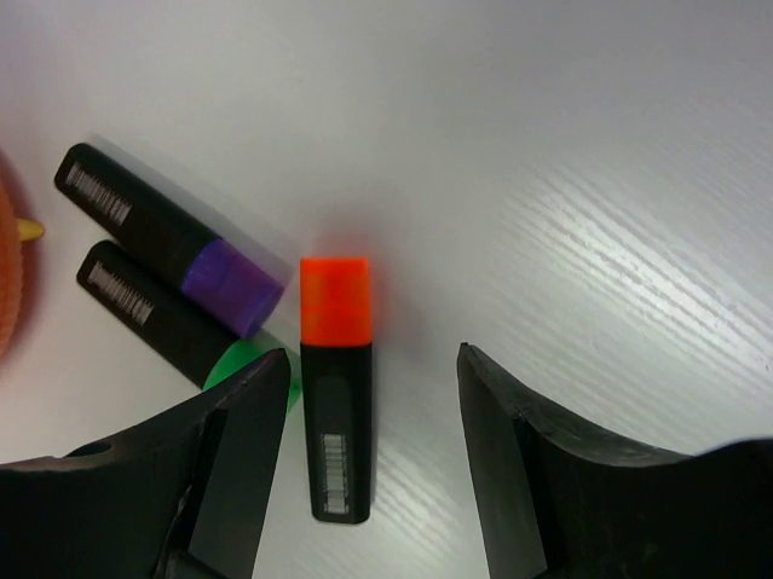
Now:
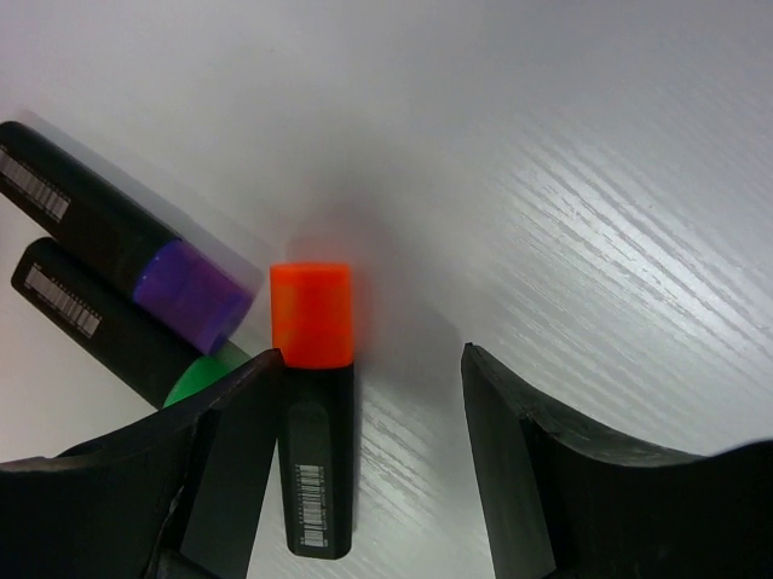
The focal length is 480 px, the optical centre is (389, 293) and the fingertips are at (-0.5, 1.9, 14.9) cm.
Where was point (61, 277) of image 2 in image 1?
[119, 272]
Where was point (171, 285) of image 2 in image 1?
[213, 279]
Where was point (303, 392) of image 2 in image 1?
[327, 367]
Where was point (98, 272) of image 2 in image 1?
[152, 268]
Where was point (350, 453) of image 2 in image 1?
[369, 426]
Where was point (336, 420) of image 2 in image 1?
[356, 394]
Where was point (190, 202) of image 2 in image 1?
[230, 208]
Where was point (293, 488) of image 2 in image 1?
[318, 457]
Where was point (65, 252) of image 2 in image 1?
[124, 251]
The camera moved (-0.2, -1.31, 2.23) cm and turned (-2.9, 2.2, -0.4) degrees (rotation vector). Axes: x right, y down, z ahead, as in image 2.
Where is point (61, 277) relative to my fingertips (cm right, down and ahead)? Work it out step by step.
Same point in image 1: (119, 272)
Lens distortion: small, but the parallax is too slight for a reliable depth
Depth ~ 16.3 cm
Right of the camera ~ -11.3 cm
Down from the camera ~ -0.6 cm
From the fingertips = (right, down, depth) - fingertips = (-11.3, -0.6, 16.3) - (-0.5, 1.9, 14.9) = (-10.8, -2.5, 1.4) cm
Would closing now pinch that exact spot? no
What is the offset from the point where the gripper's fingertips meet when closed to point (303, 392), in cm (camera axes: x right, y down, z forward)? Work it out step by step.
Same point in image 1: (327, 367)
Lens distortion: small
Corrected for the turn = (327, 367) rotated by (2.9, -2.2, 0.4) degrees = (308, 342)
Parallax in y = 342 - 392 = -50 px
Pixels from centre = 342 - 293 = 49 px
Depth = (focal length * move down - pixels from centre * move ahead) / parallax = (480 * (-1.31) - 49 * 2.23) / (-50) = (-628.8 - 109.27) / (-50) = -738.07 / (-50) = 14.8 cm
Right of the camera = (x - centre x) * depth / focal length = (303 - 389) * 14.8 / 480 = -2.7 cm
Down from the camera = (y - centre y) * depth / focal length = (392 - 293) * 14.8 / 480 = 3.1 cm
From the fingertips = (right, down, depth) - fingertips = (-2.7, 3.1, 14.8) - (-0.5, 1.9, 14.9) = (-2.2, 1.2, -0.1) cm
Would closing now pinch that exact spot? maybe
